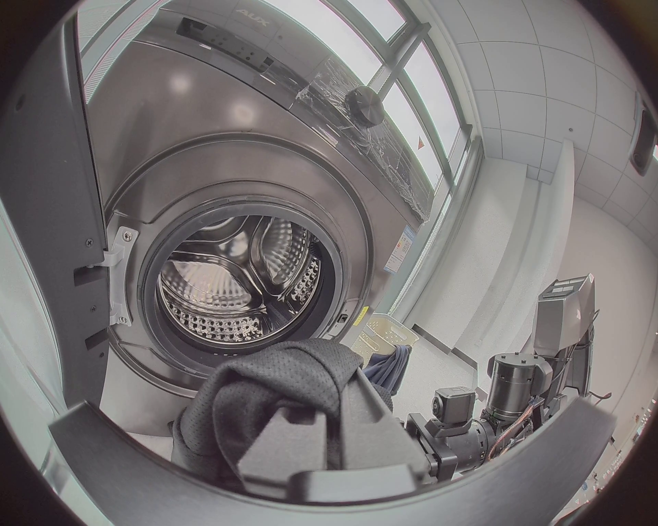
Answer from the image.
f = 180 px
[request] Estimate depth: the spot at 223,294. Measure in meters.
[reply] 0.504
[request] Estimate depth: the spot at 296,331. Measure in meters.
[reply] 0.383
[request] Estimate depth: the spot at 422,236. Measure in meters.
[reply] 1.922
